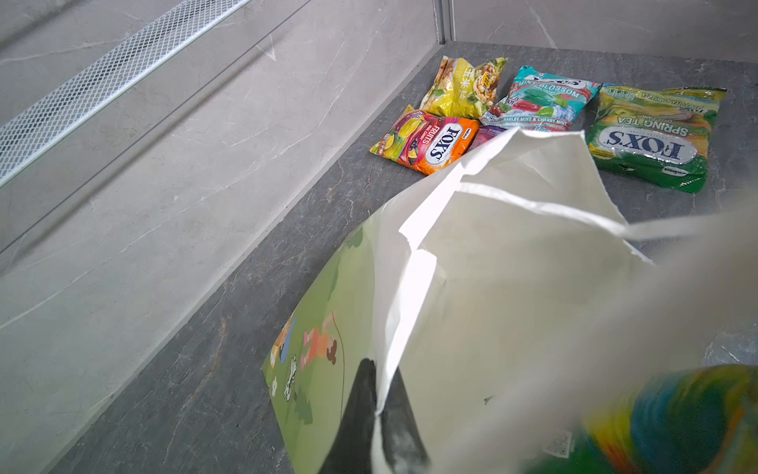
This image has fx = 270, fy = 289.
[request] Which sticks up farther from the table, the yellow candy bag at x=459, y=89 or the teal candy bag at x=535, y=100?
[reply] The yellow candy bag
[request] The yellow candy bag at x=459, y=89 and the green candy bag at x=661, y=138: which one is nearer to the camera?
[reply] The green candy bag
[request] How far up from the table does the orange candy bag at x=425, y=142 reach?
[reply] Roughly 3.5 cm
